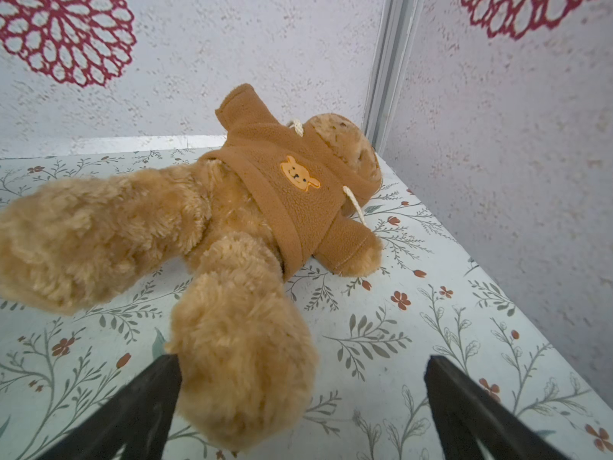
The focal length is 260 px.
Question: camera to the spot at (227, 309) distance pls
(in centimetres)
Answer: 10.7

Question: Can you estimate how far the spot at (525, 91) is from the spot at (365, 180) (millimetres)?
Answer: 178

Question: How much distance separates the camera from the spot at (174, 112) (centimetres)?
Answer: 41.6

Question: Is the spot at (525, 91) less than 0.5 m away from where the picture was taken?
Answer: yes

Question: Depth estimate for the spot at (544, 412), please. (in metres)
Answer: 0.175

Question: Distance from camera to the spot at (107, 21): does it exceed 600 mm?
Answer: no

